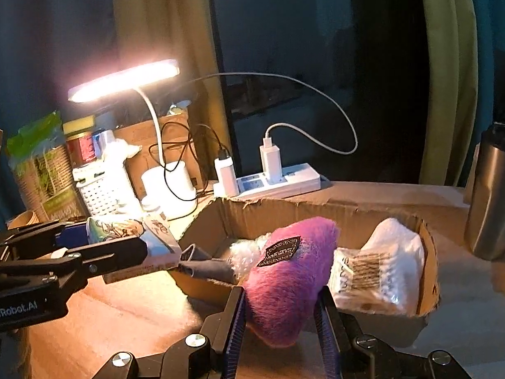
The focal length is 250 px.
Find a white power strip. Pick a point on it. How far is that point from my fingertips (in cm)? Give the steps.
Where the fingertips would meet: pixel (281, 296), depth ≈ 12.9 cm
White power strip: pixel (300, 179), depth ≈ 44.3 cm
Forward = object depth - fingertip depth = 44.3 - 12.9 = 31.4 cm
Right of the fingertips ≈ 3.5 cm
Down from the fingertips ≈ -12.0 cm
Distance = √(forward² + right² + down²) = √(31.4² + 3.5² + (-12.0)²) = 33.8 cm
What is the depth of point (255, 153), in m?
0.699
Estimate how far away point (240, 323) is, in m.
0.099
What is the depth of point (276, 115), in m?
0.669
